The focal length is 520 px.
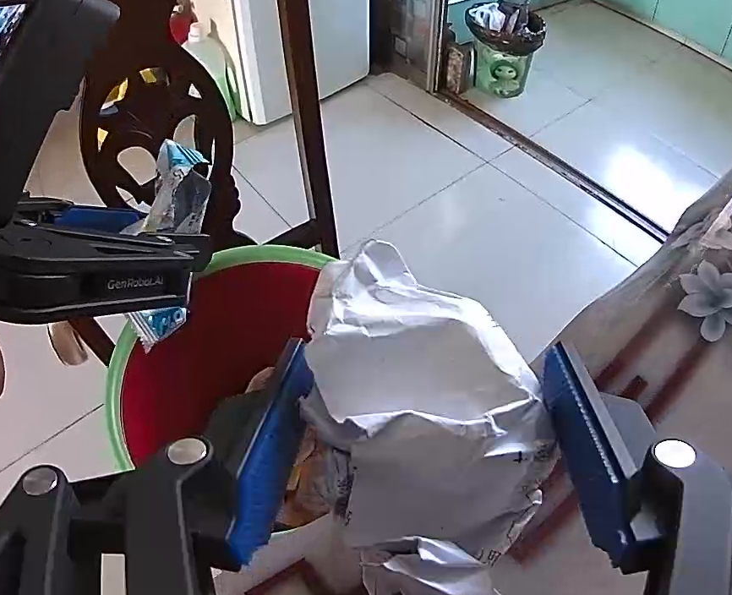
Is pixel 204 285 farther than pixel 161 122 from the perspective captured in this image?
No

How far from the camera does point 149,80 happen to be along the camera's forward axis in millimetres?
448

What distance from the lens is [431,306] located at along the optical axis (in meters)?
0.117

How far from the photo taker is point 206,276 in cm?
41.6

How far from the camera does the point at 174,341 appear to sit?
0.426m

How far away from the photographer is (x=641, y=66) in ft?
6.037

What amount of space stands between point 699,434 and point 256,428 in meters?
0.252

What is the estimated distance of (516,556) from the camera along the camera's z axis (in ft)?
0.697

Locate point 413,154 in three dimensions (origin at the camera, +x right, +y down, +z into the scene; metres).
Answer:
(0.141, -0.429, 1.516)

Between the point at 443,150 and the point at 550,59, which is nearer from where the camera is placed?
the point at 443,150

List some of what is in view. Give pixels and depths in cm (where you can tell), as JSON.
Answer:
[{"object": "wrapper", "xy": [177, 187]}, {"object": "bin", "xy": [131, 357], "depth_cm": 37.8}, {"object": "crumpled silver-grey bag", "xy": [427, 416], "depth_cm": 10.0}]

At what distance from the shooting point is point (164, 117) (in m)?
0.470

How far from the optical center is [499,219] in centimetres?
134.7

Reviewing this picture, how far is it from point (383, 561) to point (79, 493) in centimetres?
6.3

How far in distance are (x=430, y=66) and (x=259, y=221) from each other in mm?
818

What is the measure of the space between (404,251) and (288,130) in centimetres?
63.4

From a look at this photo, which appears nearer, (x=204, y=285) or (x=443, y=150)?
(x=204, y=285)

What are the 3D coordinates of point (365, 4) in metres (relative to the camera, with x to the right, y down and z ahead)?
(-0.022, -0.955, 1.519)
